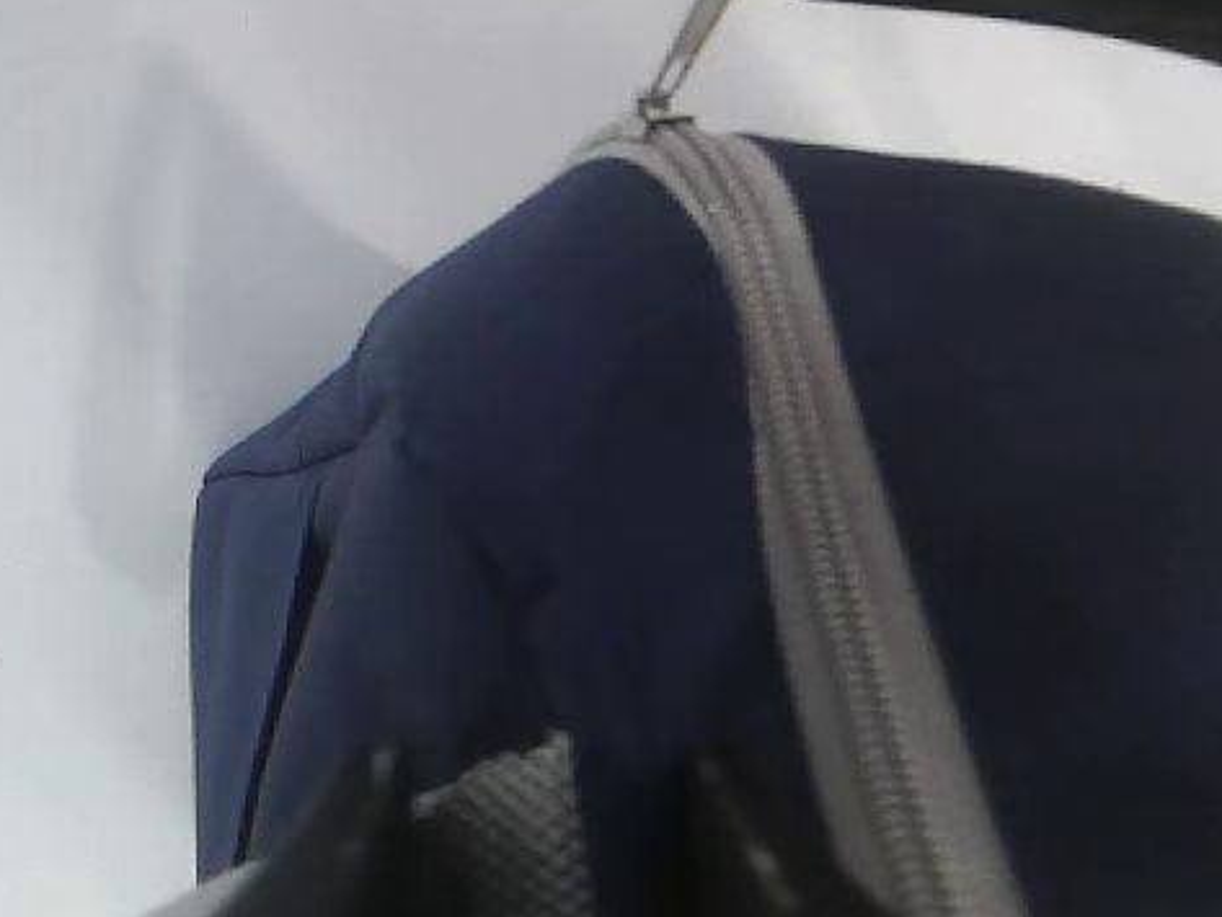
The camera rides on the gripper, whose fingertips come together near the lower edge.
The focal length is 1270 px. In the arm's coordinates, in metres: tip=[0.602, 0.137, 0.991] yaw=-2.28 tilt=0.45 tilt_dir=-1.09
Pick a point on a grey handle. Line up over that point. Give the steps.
Grey handle: at (507, 887)
Spot straight below the gripper: (549, 881)
Error right in the image: about -0.007 m
Error up in the image: about 0.004 m
Image right, in the arm's axes = (cos(yaw), sin(yaw)) = (cos(-2.28), sin(-2.28)) = (-0.651, -0.759)
Image up, in the arm's axes = (-sin(yaw), cos(yaw)) = (0.759, -0.651)
Move = error right * image right + error up * image up = -0.007 * (-0.651, -0.759) + 0.004 * (0.759, -0.651) = (0.008, 0.003) m
Target = tip + move = (0.602, 0.137) + (0.008, 0.003) = (0.610, 0.140) m
Distance to move = sqrt(0.008^2 + 0.003^2) = 0.009 m
Lined up before the move (within 0.02 m)? 0.009 < 0.02, so yes
